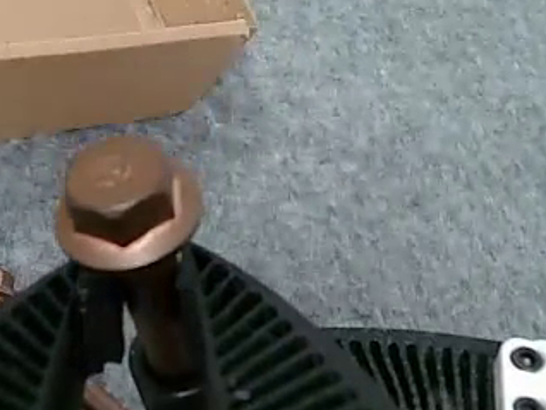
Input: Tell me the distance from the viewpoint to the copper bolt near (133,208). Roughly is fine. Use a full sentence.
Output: The distance between the lens and the copper bolt near (133,208) is 110 mm.
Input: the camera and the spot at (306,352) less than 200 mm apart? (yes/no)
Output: Yes
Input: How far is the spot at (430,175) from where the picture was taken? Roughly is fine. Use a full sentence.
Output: The distance between the lens and the spot at (430,175) is 411 mm.
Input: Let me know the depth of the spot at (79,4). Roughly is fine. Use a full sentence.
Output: From the viewpoint of this photo, the spot at (79,4) is 356 mm away.
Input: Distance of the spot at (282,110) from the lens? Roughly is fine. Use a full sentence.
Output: Relative to the camera, the spot at (282,110) sits at a depth of 387 mm.
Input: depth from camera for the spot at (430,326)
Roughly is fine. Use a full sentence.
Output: The range from the camera to the spot at (430,326) is 368 mm.
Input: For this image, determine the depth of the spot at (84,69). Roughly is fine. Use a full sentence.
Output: The estimated depth of the spot at (84,69) from the camera is 272 mm.
